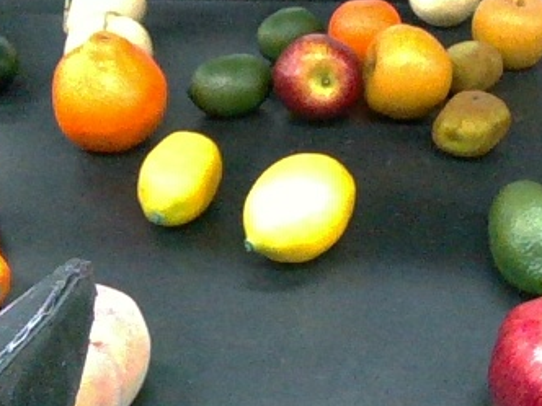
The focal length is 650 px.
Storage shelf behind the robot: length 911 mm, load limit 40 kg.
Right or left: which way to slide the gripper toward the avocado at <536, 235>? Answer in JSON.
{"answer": "right"}

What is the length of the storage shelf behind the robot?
The storage shelf behind the robot is 911 mm long.

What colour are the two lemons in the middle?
Bright yellow

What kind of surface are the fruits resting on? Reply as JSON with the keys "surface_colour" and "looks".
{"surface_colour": "dark grey or black", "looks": "flat and plain"}

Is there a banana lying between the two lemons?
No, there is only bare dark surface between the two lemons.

